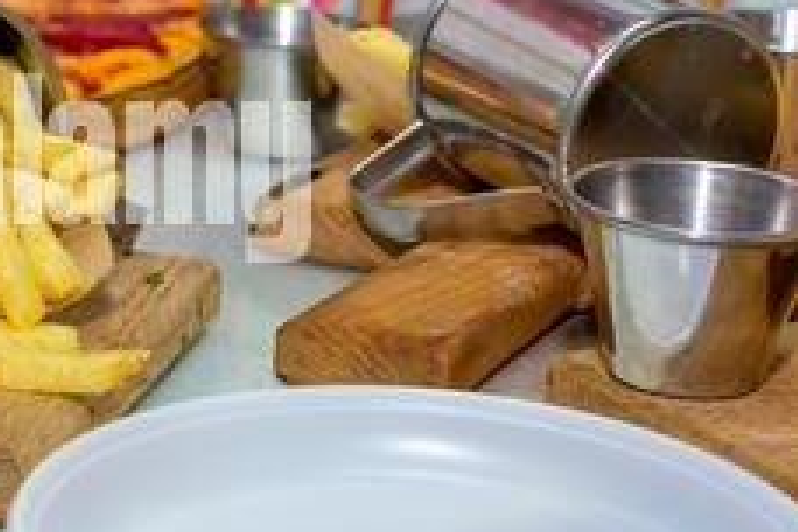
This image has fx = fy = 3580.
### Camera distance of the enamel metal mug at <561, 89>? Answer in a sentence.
Seen from the camera, the enamel metal mug at <561, 89> lies at a depth of 0.997 metres.

